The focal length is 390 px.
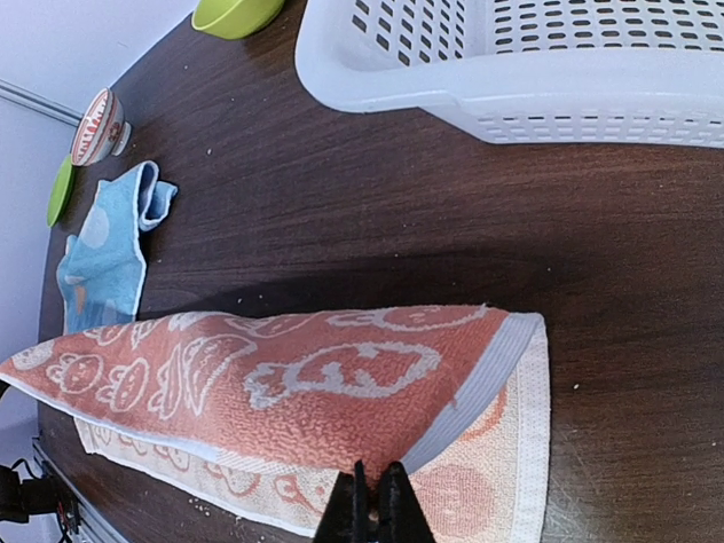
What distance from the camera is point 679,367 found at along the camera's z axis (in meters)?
0.125

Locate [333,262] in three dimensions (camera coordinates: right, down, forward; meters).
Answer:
(-0.016, -0.005, 0.228)

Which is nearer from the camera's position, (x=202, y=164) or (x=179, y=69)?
(x=202, y=164)

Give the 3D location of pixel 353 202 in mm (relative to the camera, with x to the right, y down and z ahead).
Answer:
(-5, -41, 229)

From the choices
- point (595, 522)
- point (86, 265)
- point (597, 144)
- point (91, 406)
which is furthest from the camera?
point (86, 265)

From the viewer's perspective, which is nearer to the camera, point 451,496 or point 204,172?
point 451,496

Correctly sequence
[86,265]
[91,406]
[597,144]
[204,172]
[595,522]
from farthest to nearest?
[86,265] → [204,172] → [91,406] → [597,144] → [595,522]

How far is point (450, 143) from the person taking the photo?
20.2 cm

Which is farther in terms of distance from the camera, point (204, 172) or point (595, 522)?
point (204, 172)

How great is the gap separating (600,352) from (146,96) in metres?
0.584

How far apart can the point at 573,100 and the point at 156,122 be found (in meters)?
0.472

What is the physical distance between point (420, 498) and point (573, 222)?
0.154m

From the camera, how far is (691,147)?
0.436ft

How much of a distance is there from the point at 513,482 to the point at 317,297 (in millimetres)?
149

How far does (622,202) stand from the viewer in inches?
5.92

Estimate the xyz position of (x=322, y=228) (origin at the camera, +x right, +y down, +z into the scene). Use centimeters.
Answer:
(-2.4, -2.6, 23.7)

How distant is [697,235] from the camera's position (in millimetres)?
129

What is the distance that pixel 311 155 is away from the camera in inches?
10.01

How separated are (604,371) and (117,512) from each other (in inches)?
19.70

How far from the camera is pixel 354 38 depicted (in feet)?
0.417

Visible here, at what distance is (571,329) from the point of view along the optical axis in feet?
0.509

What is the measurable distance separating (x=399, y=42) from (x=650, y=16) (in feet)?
0.493

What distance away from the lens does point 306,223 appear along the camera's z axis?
245 mm
